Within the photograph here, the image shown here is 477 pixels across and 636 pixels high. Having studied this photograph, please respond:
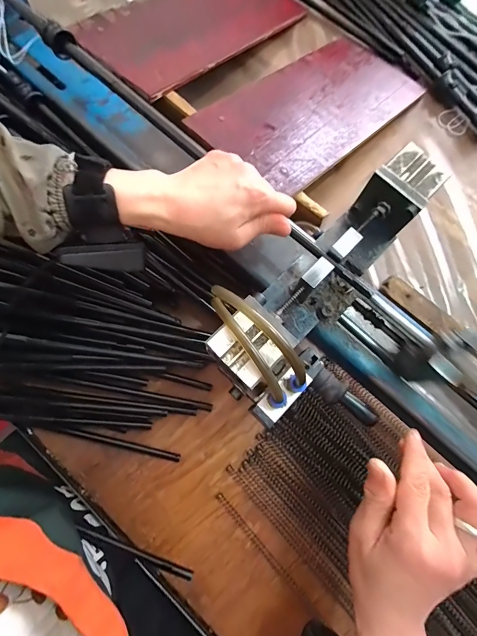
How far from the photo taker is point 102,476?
0.372 metres

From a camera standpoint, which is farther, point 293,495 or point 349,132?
point 349,132

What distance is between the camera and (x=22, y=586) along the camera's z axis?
0.192 metres

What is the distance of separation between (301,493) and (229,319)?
0.240 metres

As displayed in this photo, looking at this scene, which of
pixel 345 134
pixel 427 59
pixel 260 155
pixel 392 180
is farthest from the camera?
pixel 427 59

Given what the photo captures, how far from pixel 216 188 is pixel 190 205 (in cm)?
2.6

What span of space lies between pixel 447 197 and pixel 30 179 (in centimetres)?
51.2

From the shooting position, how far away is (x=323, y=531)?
35.8 centimetres

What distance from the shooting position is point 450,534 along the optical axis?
0.232 meters

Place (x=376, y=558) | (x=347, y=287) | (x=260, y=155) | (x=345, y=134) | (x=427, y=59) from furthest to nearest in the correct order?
(x=427, y=59) > (x=345, y=134) > (x=260, y=155) > (x=347, y=287) > (x=376, y=558)

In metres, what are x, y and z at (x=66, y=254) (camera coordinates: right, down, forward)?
(-0.139, -0.051, 0.262)

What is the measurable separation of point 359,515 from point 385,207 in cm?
27.3

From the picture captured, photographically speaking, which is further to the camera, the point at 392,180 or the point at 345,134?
the point at 345,134

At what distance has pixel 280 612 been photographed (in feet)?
1.125

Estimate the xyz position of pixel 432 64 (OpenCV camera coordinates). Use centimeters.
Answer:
(30.4, -39.7, 50.6)

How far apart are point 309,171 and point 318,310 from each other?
18.5cm

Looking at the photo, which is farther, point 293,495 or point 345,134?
point 345,134

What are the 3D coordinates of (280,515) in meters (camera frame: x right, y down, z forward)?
(0.048, 0.223, 0.364)

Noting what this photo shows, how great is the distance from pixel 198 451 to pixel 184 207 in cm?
27.3

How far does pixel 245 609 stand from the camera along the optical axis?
1.122 ft

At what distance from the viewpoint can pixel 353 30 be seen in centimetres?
54.3

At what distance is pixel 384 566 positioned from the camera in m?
0.234

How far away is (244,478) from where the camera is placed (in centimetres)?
37.2
